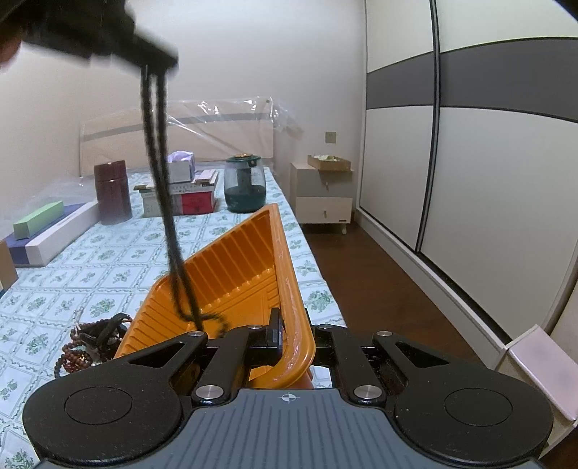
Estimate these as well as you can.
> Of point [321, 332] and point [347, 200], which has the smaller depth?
point [321, 332]
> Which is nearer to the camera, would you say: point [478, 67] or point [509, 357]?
point [509, 357]
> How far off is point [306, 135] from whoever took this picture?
roughly 196.8 cm
